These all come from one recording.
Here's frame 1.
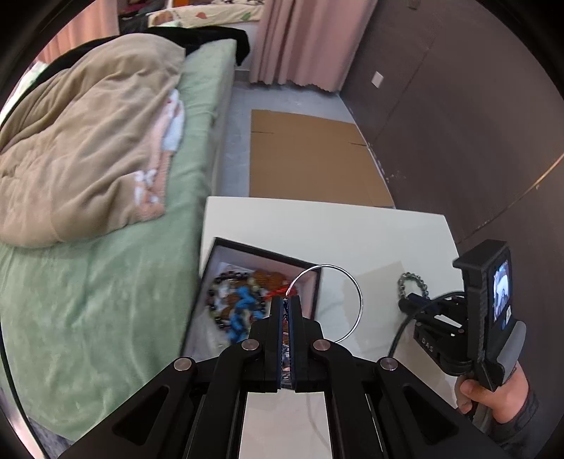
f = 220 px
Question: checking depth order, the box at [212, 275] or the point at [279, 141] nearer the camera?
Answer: The box at [212, 275]

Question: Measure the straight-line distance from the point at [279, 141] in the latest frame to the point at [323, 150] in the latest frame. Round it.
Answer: 23 cm

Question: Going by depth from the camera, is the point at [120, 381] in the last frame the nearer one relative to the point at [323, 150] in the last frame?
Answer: Yes

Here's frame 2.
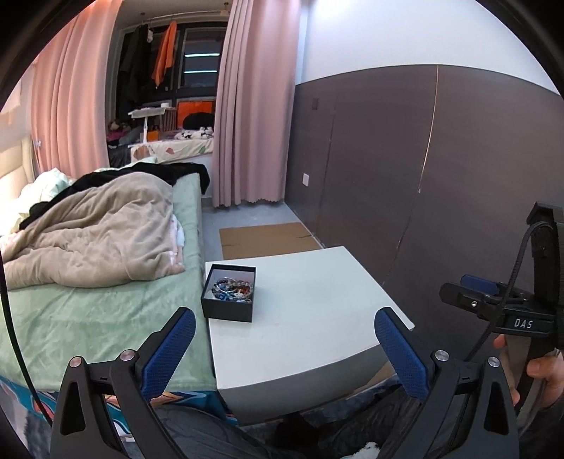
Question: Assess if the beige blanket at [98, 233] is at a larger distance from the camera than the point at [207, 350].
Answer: Yes

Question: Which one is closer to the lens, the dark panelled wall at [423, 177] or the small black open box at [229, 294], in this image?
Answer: The small black open box

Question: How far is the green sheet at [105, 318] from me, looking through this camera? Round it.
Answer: 35 cm

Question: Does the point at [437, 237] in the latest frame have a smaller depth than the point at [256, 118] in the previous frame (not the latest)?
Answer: Yes

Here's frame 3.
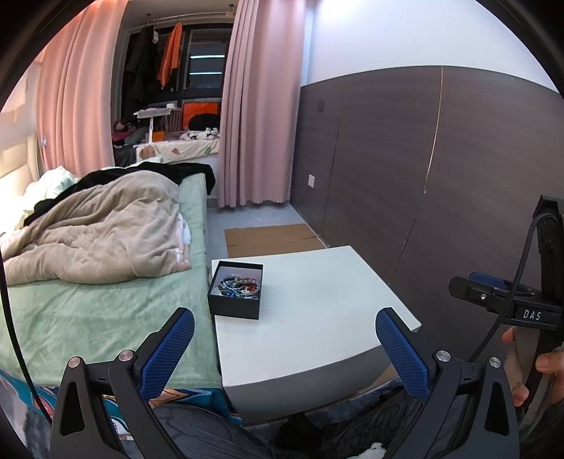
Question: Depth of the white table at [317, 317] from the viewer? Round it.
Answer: 44 cm

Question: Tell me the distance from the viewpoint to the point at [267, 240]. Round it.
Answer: 154 cm

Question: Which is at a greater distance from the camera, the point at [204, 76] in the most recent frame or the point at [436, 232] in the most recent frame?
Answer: The point at [204, 76] in the most recent frame

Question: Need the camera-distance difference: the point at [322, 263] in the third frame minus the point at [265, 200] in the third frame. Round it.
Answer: -158 cm

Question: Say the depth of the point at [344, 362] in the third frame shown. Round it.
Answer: 36 cm

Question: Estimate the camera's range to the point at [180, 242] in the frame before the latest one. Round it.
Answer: 64 cm

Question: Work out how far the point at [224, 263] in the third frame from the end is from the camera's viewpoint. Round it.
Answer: 22 cm

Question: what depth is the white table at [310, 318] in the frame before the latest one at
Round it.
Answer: 45 cm

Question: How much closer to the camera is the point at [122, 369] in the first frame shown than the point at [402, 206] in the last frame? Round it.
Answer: 68 cm

